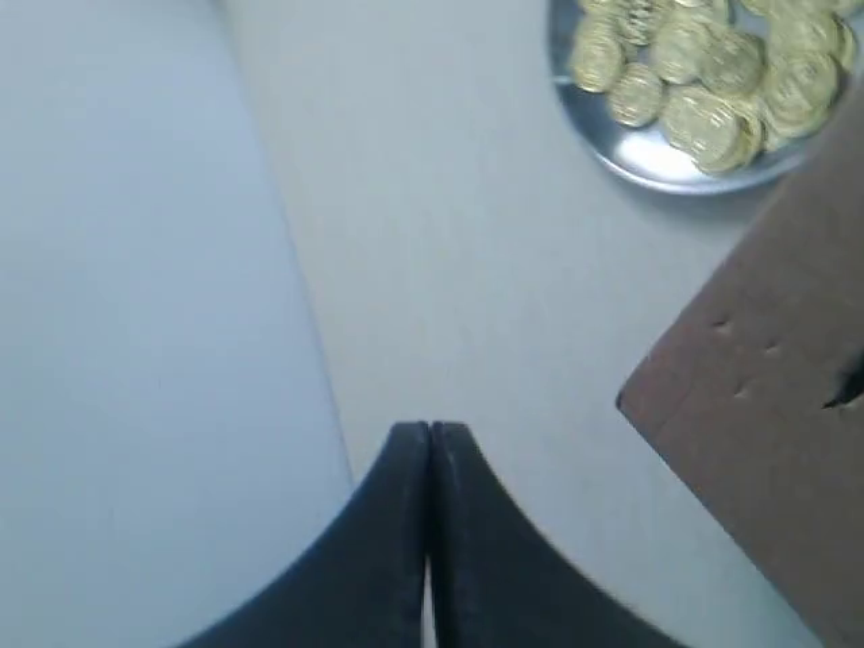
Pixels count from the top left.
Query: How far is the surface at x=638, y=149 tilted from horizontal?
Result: 5°
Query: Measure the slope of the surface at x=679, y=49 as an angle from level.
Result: 2°
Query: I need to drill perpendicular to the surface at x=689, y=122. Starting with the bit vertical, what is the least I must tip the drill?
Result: 5°
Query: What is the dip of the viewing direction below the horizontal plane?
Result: 43°
